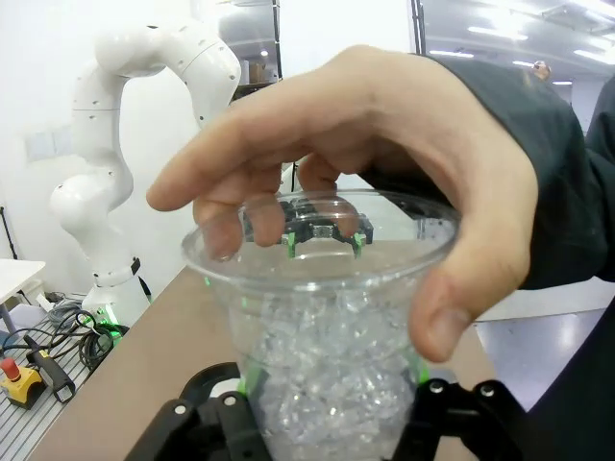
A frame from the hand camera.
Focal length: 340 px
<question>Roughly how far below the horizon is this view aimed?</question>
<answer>Around 21°</answer>
